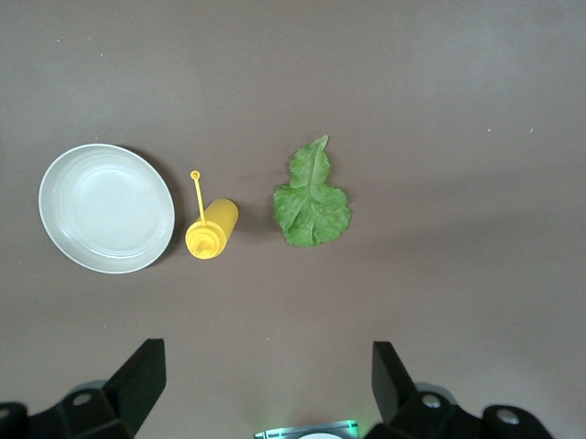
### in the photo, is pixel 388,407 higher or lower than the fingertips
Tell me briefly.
In the photo, pixel 388,407 appears lower than the fingertips.

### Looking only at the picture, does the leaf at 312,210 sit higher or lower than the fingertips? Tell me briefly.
In the picture, the leaf at 312,210 appears higher than the fingertips.

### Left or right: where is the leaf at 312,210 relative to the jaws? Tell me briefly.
Looks like right.

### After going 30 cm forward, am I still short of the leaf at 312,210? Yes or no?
yes

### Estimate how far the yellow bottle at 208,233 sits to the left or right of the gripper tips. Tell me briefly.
About 8.6 cm left.

